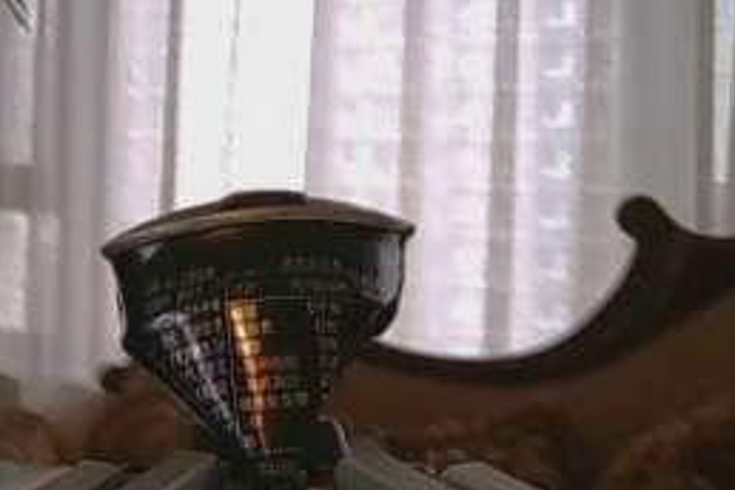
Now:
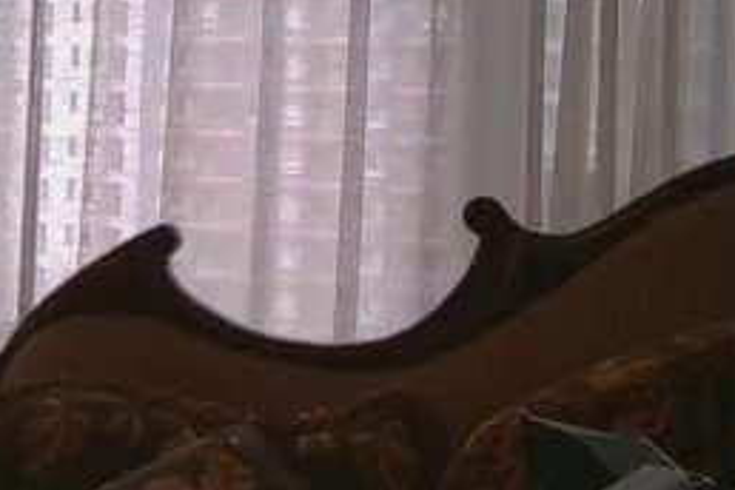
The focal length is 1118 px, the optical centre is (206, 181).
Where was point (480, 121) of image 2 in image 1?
[642, 127]
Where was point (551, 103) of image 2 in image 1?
[724, 100]
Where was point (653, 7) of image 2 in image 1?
out of view
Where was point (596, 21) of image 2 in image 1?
out of view
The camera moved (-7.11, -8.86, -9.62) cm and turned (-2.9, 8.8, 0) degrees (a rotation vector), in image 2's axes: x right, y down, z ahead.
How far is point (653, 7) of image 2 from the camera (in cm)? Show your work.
Match in image 1: out of view, so can't triangulate
Estimated depth ≈ 227.9 cm
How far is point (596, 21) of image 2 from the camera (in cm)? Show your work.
Match in image 1: out of view, so can't triangulate
Estimated depth ≈ 230.8 cm
